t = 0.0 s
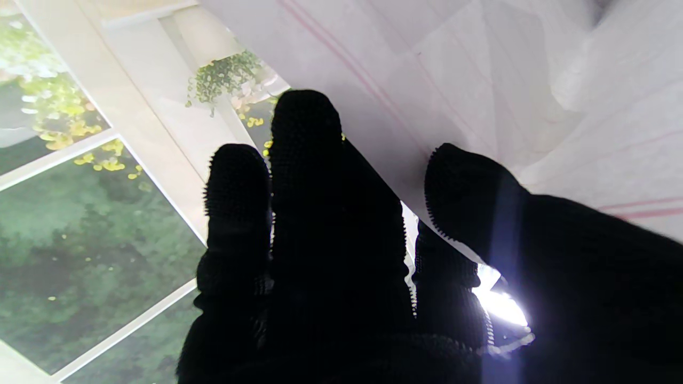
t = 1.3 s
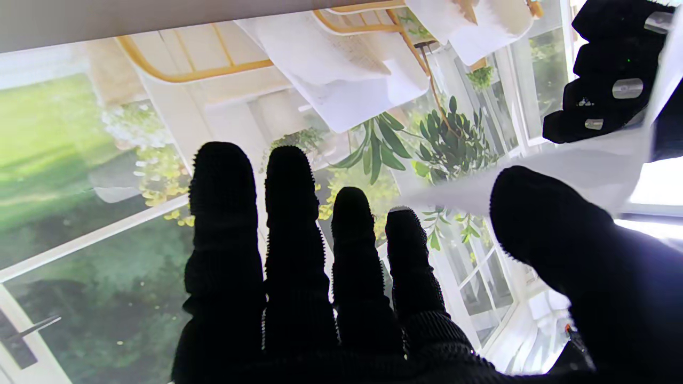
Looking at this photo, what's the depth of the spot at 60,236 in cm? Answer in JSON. {"value_cm": 32.1}
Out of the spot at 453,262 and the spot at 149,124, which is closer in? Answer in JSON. {"value": "spot at 149,124"}
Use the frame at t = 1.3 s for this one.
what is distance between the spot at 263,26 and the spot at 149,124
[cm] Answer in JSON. {"value_cm": 23.1}
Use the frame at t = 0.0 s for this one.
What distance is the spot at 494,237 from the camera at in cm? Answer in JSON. {"value_cm": 6.9}
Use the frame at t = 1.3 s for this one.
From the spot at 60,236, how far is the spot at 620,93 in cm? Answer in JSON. {"value_cm": 53.4}
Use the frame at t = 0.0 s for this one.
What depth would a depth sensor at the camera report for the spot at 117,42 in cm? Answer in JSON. {"value_cm": 33.2}
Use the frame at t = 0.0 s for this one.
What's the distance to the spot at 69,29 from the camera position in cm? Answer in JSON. {"value_cm": 30.5}
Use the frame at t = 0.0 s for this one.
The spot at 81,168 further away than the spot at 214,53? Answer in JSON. {"value": false}
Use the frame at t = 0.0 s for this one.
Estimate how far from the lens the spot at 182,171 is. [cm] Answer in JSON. {"value_cm": 39.0}
